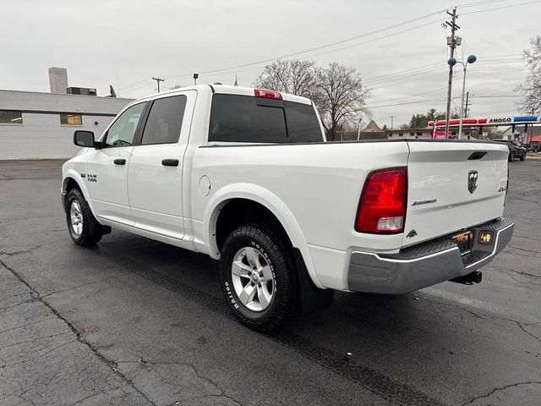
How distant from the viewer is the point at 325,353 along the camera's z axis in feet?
9.74

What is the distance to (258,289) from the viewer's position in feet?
10.7

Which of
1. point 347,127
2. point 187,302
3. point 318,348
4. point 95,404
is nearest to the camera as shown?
point 95,404

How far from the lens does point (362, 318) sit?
3600 mm

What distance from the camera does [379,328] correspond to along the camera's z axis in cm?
340

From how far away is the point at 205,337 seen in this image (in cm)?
318

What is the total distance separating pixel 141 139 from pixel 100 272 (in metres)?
1.68

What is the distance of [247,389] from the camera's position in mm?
2535

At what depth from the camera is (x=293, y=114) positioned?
4539mm

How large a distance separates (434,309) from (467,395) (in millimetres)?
1344

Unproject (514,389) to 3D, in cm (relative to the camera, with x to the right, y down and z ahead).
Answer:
(157, 120, 256)

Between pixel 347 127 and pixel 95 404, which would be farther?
pixel 347 127

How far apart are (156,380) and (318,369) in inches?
43.0

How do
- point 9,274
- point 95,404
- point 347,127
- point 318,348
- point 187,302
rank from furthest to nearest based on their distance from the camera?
1. point 347,127
2. point 9,274
3. point 187,302
4. point 318,348
5. point 95,404

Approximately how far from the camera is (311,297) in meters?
2.92

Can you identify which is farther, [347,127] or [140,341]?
[347,127]

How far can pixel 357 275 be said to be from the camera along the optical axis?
8.16 feet

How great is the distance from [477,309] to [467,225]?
49.0 inches

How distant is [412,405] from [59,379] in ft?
7.41

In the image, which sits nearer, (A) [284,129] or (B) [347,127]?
(A) [284,129]

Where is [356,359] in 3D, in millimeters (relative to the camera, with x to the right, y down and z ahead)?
(628, 1141, 2906)

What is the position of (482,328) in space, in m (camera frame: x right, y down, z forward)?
(1.82, 1.08, 3.41)

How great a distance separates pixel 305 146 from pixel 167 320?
6.46 feet
